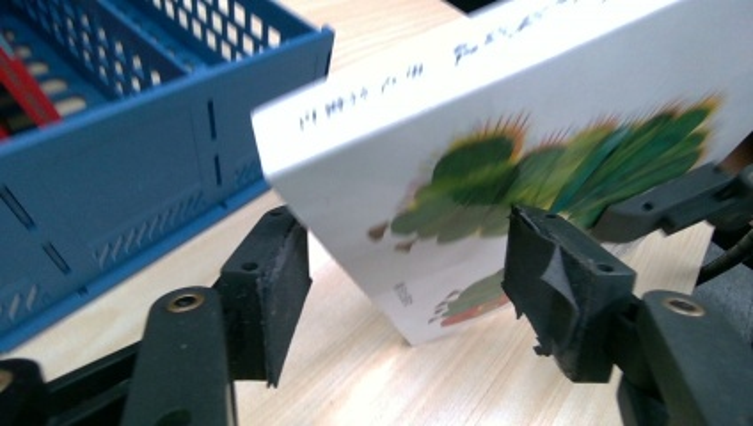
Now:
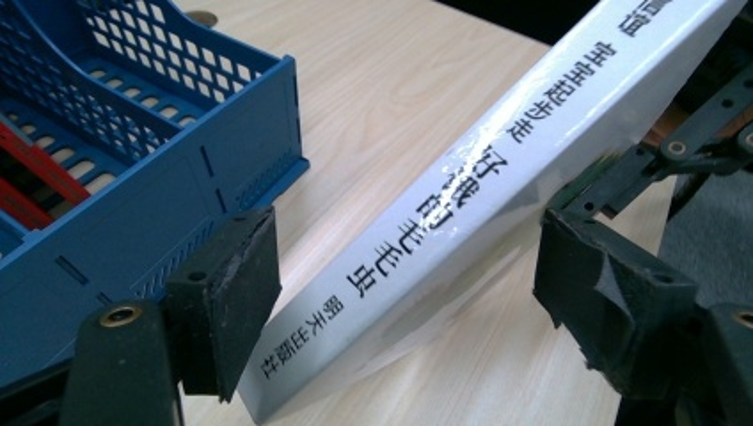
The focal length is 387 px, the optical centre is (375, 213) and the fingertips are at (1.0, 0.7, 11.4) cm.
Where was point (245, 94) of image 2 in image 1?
[271, 57]
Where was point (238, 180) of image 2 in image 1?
[242, 151]
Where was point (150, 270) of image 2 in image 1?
[116, 229]
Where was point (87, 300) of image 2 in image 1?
[29, 248]
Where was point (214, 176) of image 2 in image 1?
[215, 139]
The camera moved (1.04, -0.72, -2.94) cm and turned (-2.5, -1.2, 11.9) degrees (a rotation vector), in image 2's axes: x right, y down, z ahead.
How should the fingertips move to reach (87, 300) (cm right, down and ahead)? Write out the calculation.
In image 1: (29, 248)
Lens distortion: small
With the camera's turn undone = (29, 248) rotated by (2.5, 1.2, -11.9) degrees = (58, 299)
Shift in x = 58 - 87 = -29 px
Pixels from centre = 58 - 375 = -317 px
Depth = (focal length * move right - pixels from centre * move ahead) / shift = (387 * 1.04 - (-317) * (-2.94)) / (-29) = (402.48 - 931.98) / (-29) = -529.5 / (-29) = 18.3 cm
Right of the camera: about -13.8 cm
Down from the camera: about 4.2 cm
From the fingertips = (right, down, depth) - fingertips = (-13.8, 4.2, 18.3) - (1.0, 0.7, 11.4) = (-14.8, 3.5, 6.9) cm
Between the fingers? no
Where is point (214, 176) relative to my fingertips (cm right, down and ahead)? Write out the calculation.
In image 1: (215, 139)
Lens distortion: small
With the camera's turn undone = (215, 139) rotated by (2.5, 1.2, -11.9) degrees = (210, 156)
Shift in y = 156 - 176 = -20 px
Pixels from centre = 156 - 213 = -57 px
Depth = (focal length * move down - pixels from centre * move ahead) / shift = (387 * (-0.72) - (-57) * (-2.94)) / (-20) = (-278.64 - 167.58) / (-20) = -446.22 / (-20) = 22.3 cm
Right of the camera = (x - centre x) * depth / focal length = (214 - 375) * 22.3 / 387 = -9.3 cm
Down from the camera = (y - centre y) * depth / focal length = (176 - 213) * 22.3 / 387 = -2.1 cm
From the fingertips = (right, down, depth) - fingertips = (-9.3, -2.1, 22.3) - (1.0, 0.7, 11.4) = (-10.3, -2.8, 10.9) cm
Between the fingers? no
